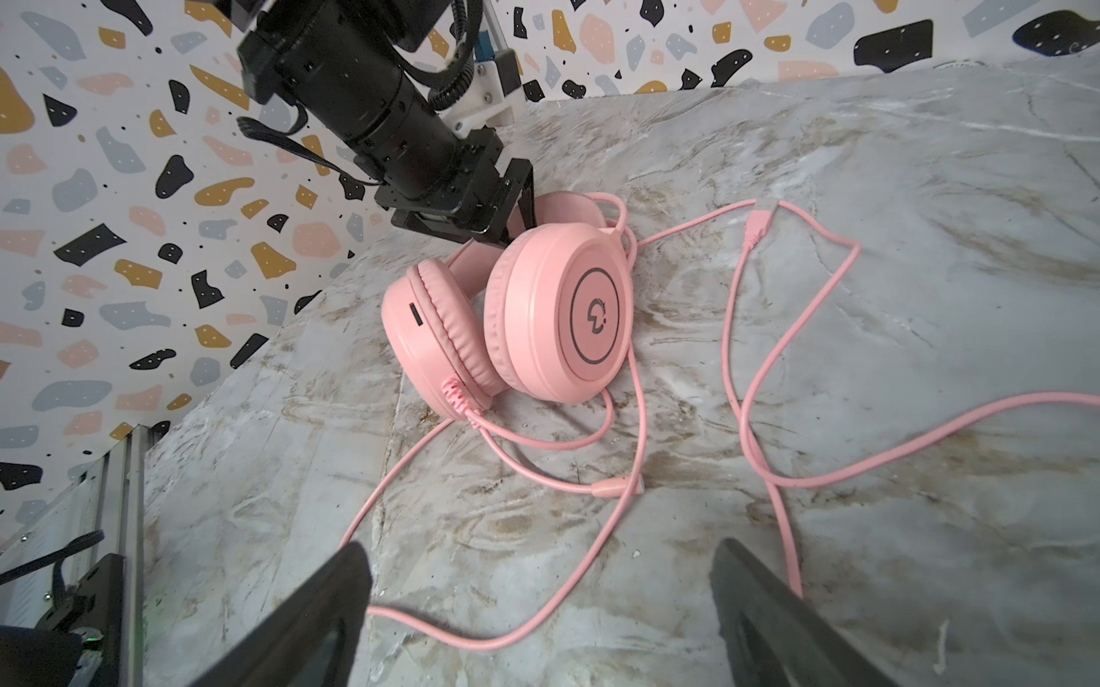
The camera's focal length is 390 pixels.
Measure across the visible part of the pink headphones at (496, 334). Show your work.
Real size ≈ 15.1 cm
Edges: (412, 381), (633, 260)
Size in pixels = √((633 - 412)² + (381 - 260)²) = 252 px
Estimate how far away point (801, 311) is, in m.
0.237
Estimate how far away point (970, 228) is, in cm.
22.6
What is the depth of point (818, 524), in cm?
17.2
